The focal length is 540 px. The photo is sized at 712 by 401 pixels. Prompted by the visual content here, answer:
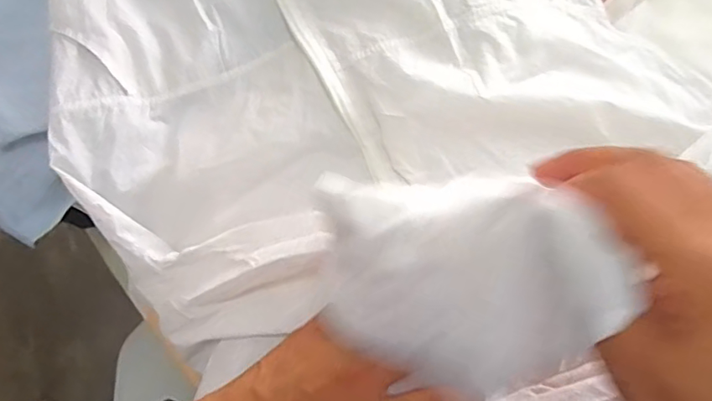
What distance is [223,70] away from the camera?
0.38m

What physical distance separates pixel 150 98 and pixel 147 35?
0.05 m

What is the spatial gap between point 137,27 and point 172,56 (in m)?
0.04

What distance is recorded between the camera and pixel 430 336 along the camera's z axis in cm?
21.6

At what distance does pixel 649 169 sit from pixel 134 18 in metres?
0.37

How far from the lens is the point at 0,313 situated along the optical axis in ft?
3.52

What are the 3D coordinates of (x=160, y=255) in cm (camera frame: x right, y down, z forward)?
(-12.1, 3.4, 33.9)

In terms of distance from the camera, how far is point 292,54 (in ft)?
1.22

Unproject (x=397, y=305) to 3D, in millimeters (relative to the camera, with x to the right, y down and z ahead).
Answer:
(16, 41, 210)

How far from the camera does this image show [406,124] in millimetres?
330

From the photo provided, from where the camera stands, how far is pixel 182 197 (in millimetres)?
348

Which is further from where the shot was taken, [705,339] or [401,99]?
[401,99]

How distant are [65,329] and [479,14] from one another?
1019 mm

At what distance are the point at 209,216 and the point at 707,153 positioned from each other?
0.994 feet

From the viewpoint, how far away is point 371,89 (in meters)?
0.34

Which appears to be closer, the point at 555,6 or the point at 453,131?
the point at 453,131

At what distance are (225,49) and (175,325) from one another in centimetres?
19.2

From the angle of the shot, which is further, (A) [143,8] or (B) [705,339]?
(A) [143,8]

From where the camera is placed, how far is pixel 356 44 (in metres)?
0.35

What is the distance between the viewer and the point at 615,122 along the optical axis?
32.5 centimetres

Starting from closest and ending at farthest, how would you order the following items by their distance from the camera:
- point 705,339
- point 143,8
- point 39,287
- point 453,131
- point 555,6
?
1. point 705,339
2. point 453,131
3. point 555,6
4. point 143,8
5. point 39,287

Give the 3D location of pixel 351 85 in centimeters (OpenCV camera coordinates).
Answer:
(-0.3, -7.2, 34.6)

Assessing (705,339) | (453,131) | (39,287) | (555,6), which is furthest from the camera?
(39,287)
